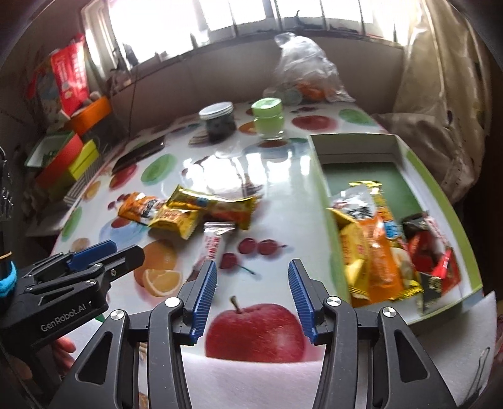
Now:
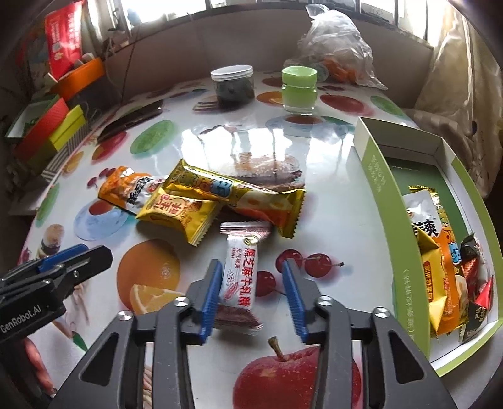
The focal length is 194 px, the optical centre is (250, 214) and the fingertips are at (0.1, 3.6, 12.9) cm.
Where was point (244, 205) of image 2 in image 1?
[216, 211]
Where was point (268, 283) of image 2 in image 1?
[231, 260]
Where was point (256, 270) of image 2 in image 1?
[222, 251]
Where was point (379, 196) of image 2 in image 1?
[322, 196]
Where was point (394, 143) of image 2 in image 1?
[345, 151]
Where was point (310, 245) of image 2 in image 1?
[262, 234]
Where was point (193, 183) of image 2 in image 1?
[185, 200]
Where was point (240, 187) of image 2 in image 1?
[213, 200]
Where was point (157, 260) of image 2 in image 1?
[161, 252]
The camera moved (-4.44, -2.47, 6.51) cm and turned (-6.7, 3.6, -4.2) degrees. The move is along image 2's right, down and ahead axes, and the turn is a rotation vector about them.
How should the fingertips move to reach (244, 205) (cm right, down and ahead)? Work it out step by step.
Same point in image 1: (216, 211)
Lens distortion: small
Corrected for the turn = (216, 211) rotated by (6.7, -3.6, 4.2) degrees = (204, 185)
Shift in x = 204 - 244 = -40 px
Pixels from centre = 204 - 250 = -46 px
Depth = (focal length · move right - pixels from centre · move ahead) / shift = (194 · (-4.44) - (-46) · 6.51) / (-40) = (-861.36 - (-299.46)) / (-40) = -561.9 / (-40) = 14.0 cm
Right of the camera = (x - centre x) · depth / focal length = (244 - 250) · 14.0 / 194 = -0.4 cm
Down from the camera = (y - centre y) · depth / focal length = (205 - 214) · 14.0 / 194 = -0.6 cm
From the fingertips = (right, down, depth) - fingertips = (-0.4, -0.6, 14.0) - (0.1, 3.6, 12.9) = (-0.5, -4.2, 1.1) cm
Would the fingertips close on that exact spot? no
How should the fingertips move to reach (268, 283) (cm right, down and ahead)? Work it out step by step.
Same point in image 1: (231, 260)
Lens distortion: small
Corrected for the turn = (231, 260) rotated by (6.7, -3.6, 4.2) degrees = (217, 235)
Shift in x = 217 - 268 = -51 px
Pixels from centre = 217 - 250 = -33 px
Depth = (focal length · move right - pixels from centre · move ahead) / shift = (194 · (-4.44) - (-33) · 6.51) / (-51) = (-861.36 - (-214.83)) / (-51) = -646.53 / (-51) = 12.7 cm
Right of the camera ≈ 1.2 cm
Down from the camera ≈ 4.8 cm
From the fingertips = (right, down, depth) - fingertips = (1.2, 4.8, 12.7) - (0.1, 3.6, 12.9) = (1.1, 1.2, -0.2) cm
Would the fingertips close on that exact spot? maybe
